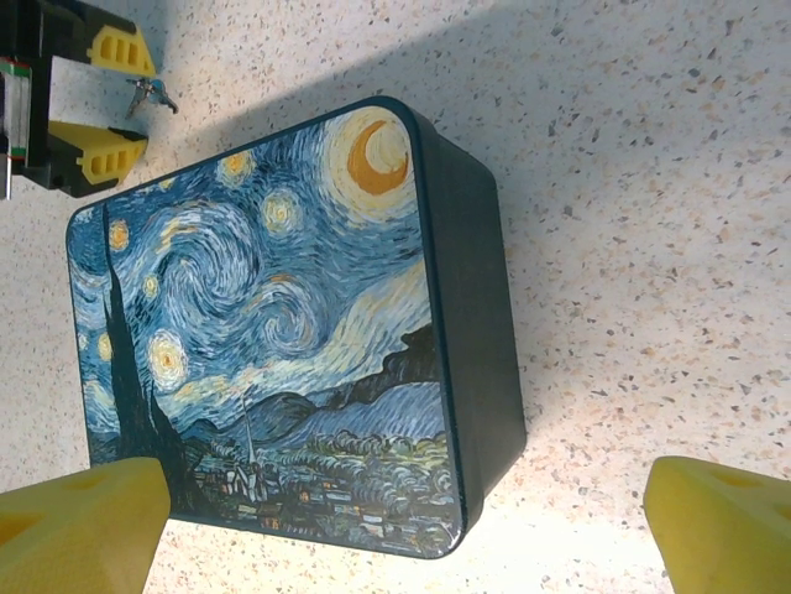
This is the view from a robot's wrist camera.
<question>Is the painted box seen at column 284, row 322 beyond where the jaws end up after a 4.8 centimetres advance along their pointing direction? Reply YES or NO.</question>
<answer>YES</answer>
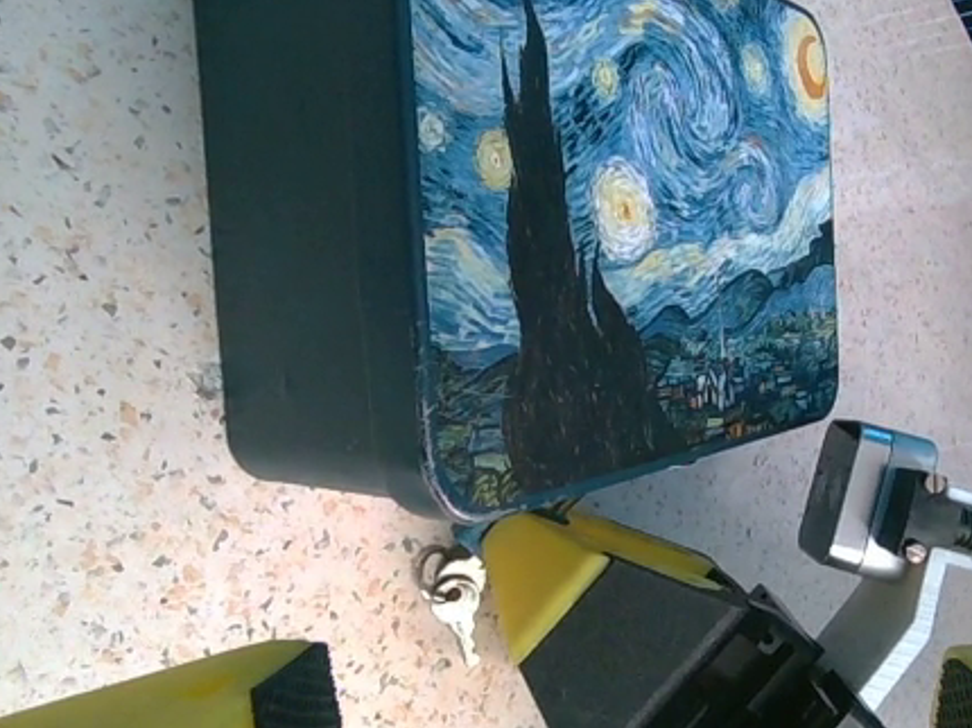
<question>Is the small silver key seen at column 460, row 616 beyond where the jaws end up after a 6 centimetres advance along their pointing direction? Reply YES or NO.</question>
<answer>YES</answer>
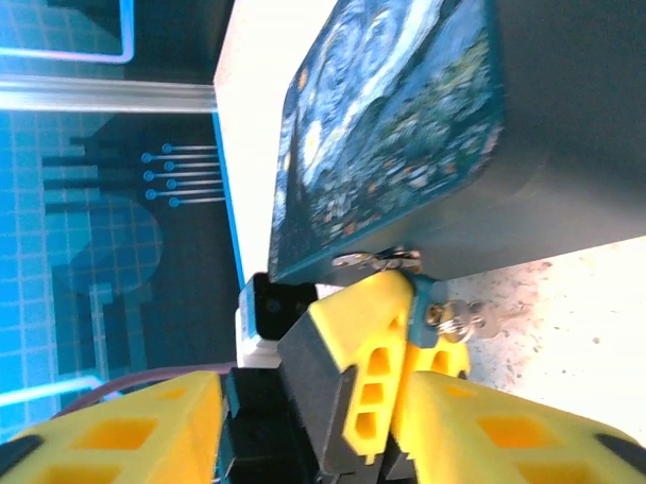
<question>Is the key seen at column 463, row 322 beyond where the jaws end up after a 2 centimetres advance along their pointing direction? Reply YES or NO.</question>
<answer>YES</answer>
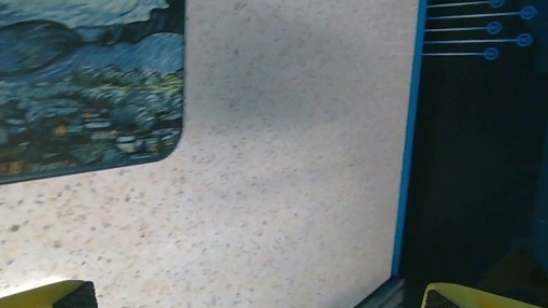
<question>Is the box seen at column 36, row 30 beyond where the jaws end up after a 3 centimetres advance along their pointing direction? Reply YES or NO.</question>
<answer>YES</answer>
